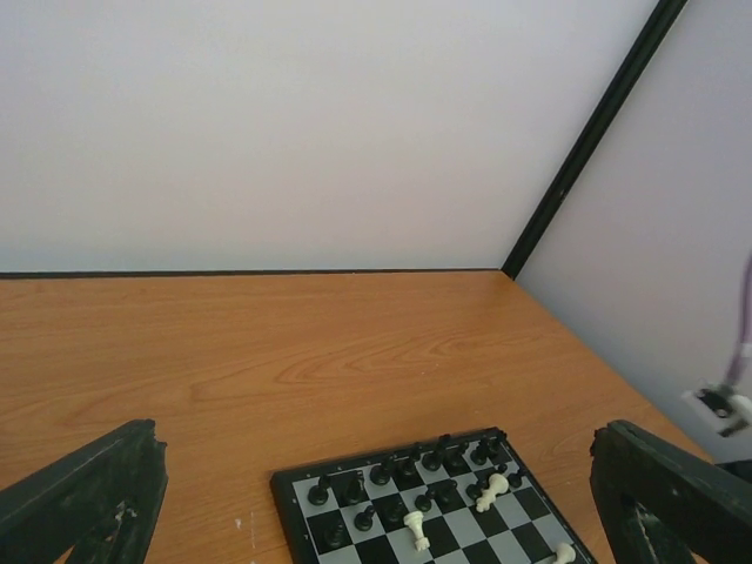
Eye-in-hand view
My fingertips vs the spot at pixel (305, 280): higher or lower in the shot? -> lower
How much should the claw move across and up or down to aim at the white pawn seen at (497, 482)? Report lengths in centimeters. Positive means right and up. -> (12.1, -30.0)
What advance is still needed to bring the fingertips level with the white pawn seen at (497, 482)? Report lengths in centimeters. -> 26.1
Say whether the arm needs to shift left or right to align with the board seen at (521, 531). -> right
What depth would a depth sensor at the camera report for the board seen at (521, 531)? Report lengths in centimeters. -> 43.6
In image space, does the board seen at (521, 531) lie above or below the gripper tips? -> below
